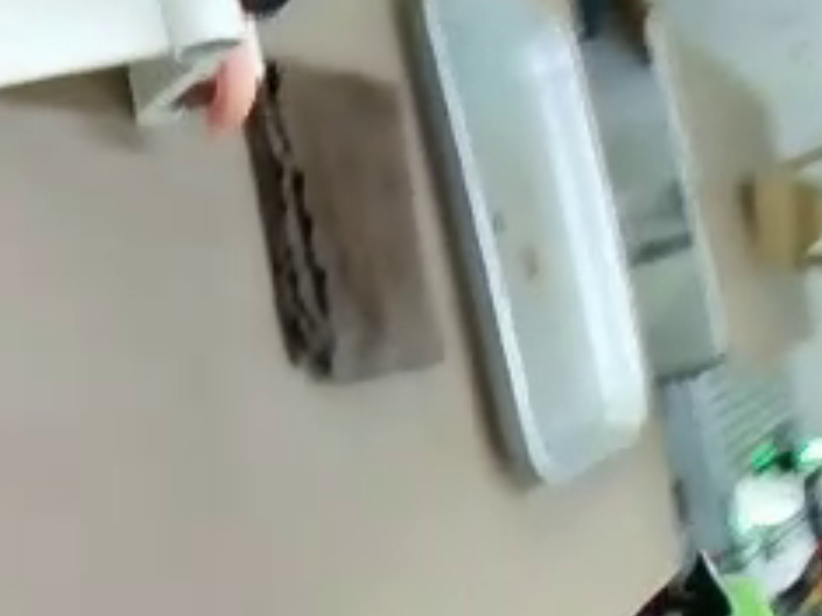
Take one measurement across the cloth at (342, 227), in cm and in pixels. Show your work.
True span ≈ 16.6 cm
Endpoints: (317, 72), (366, 376)
Apparent span = √((366 - 317)² + (376 - 72)²) = 308 px
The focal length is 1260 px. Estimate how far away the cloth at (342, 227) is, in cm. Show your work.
Distance = focal length × true span / apparent span = 1260 × 16.6 / 308 = 67.9 cm
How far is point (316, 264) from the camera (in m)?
0.619
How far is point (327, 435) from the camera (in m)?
0.620
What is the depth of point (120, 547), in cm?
46.6
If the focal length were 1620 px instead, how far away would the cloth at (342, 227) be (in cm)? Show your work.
Distance = focal length × true span / apparent span = 1620 × 16.6 / 308 = 87.3 cm
